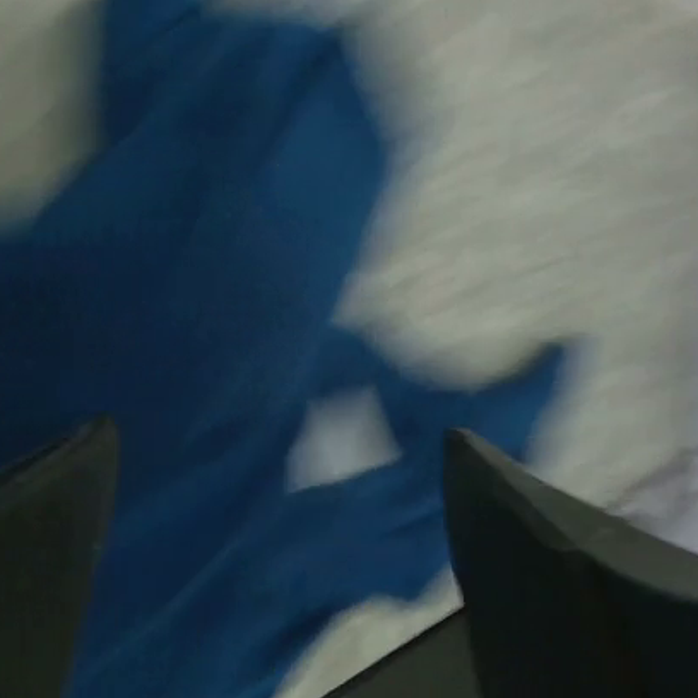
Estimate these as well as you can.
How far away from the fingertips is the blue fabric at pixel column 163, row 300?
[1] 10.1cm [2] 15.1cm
[1]

